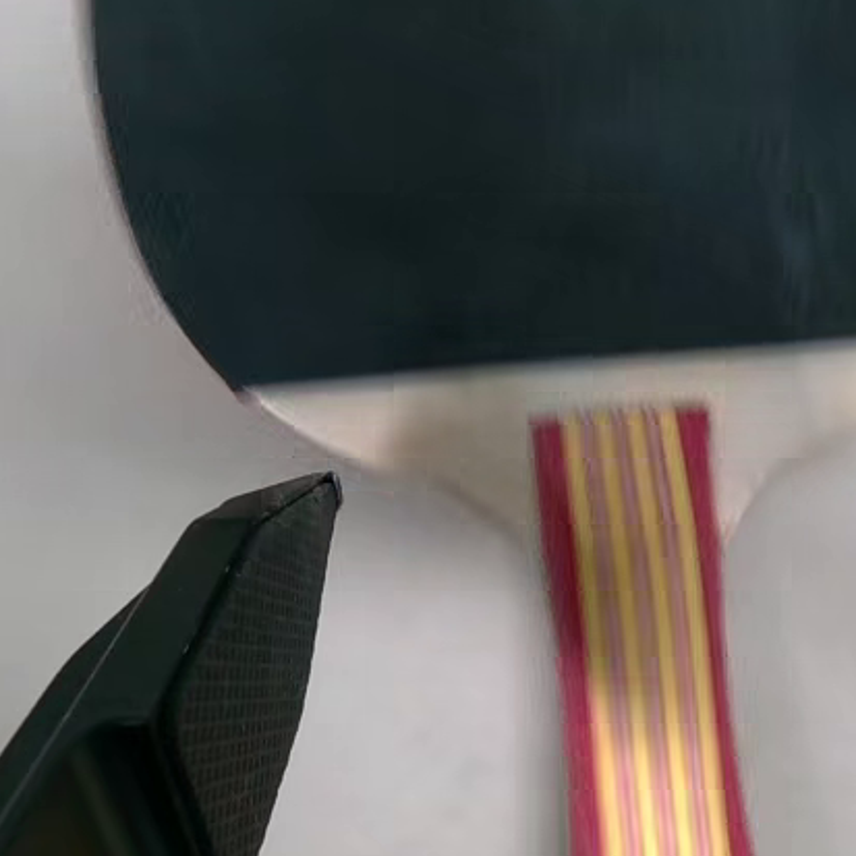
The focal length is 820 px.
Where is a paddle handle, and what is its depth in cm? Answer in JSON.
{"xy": [639, 653], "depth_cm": 12.4}
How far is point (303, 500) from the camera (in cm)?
9.3
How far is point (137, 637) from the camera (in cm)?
6.6
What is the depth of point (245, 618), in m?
0.073
